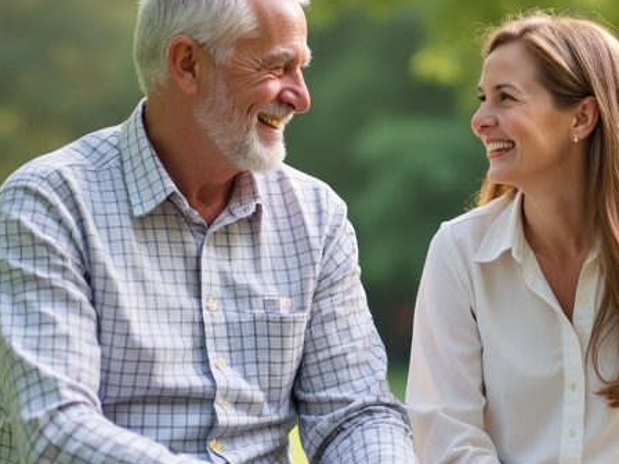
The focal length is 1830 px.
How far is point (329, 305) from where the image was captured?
4254mm

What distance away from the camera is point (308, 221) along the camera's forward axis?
169 inches

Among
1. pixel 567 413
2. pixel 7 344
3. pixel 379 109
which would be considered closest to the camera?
pixel 7 344

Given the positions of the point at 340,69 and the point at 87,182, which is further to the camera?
the point at 340,69

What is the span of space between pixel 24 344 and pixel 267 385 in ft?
2.05

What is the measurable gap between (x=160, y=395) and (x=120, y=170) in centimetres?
52

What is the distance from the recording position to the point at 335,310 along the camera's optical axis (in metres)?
4.26

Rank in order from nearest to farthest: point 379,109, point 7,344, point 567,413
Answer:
point 7,344 → point 567,413 → point 379,109

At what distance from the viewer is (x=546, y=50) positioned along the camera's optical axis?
4.51 metres

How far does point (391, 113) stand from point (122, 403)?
38.0 m

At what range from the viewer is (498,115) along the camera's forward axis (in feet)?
14.7

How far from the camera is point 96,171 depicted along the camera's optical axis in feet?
13.3

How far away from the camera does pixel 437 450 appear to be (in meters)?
4.49

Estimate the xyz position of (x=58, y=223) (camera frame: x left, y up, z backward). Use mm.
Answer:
(531, 19, -3903)

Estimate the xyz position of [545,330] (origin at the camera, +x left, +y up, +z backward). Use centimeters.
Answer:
(-58, -24, -450)

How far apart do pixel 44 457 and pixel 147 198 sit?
0.69m

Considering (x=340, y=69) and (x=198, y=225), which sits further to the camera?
(x=340, y=69)

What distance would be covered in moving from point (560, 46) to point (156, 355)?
1350mm

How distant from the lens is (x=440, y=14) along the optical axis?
16394 mm

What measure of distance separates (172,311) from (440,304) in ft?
2.85

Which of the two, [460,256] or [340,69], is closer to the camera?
[460,256]

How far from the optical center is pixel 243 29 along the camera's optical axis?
4149 mm

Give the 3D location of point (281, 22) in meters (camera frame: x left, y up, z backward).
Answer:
(0.06, 0.48, -4.17)
